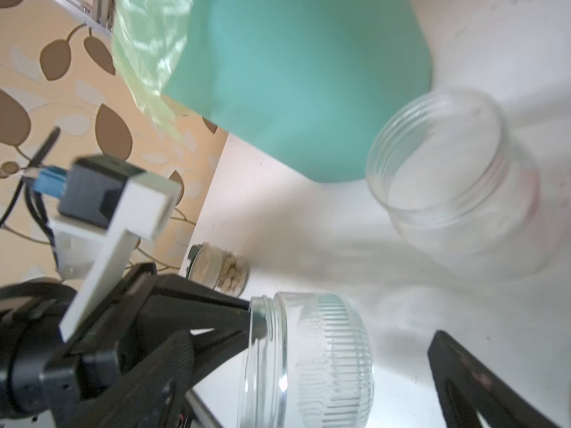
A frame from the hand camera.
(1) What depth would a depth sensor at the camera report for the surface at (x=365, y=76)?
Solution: 18.9cm
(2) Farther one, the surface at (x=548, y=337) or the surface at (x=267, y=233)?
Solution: The surface at (x=267, y=233)
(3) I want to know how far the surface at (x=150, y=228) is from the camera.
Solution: 14.4cm
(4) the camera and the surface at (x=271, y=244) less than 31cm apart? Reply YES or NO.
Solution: NO
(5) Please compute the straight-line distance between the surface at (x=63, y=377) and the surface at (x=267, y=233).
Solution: 31.1cm
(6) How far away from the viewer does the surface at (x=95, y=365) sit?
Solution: 13.8cm
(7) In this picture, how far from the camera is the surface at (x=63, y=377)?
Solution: 13.3cm
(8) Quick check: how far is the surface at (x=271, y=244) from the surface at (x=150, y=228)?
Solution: 27.2cm
